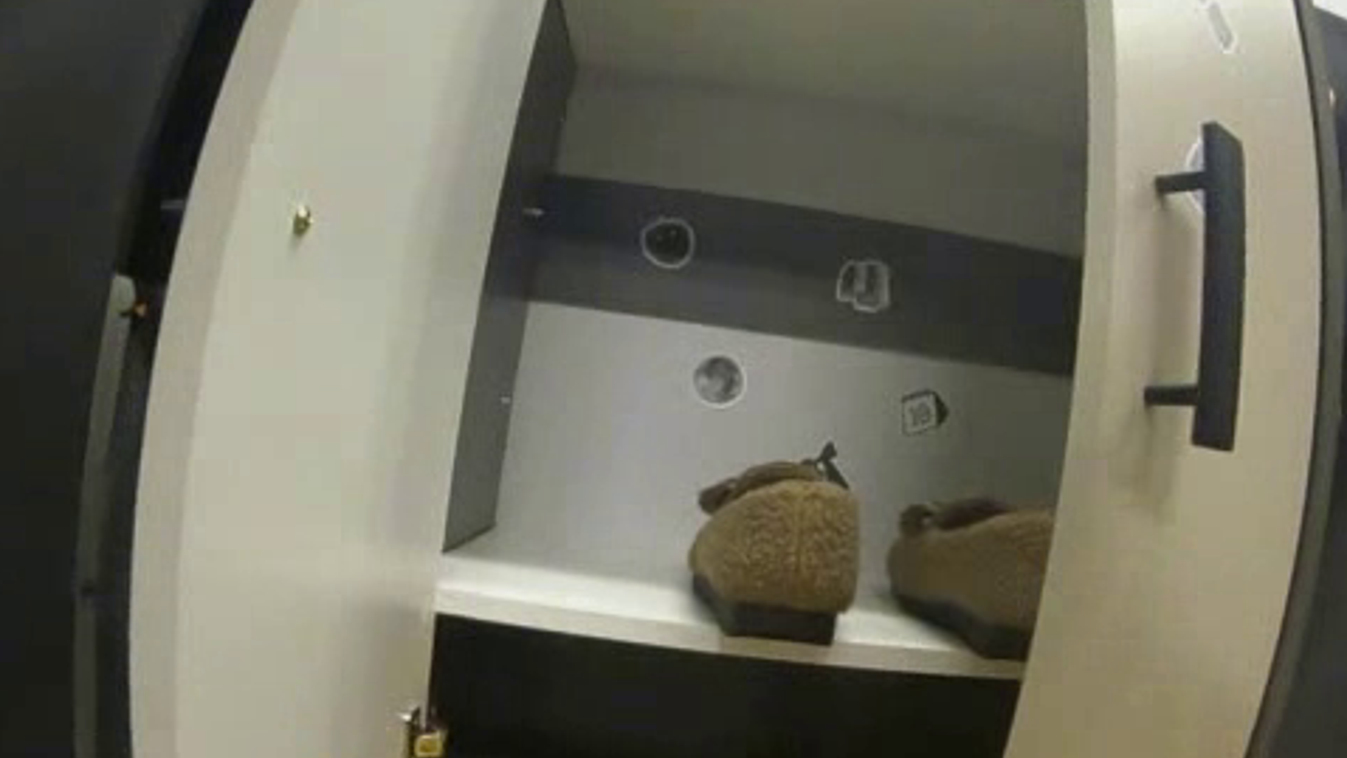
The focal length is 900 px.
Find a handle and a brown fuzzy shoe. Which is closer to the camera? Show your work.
Handle: at (1221, 390), depth ≈ 30.9 cm
Brown fuzzy shoe: at (781, 531), depth ≈ 39.7 cm
Compare the depths: 30.9 < 39.7
Closer: handle
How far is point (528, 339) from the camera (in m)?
0.683
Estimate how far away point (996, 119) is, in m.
0.655
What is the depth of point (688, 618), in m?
0.432
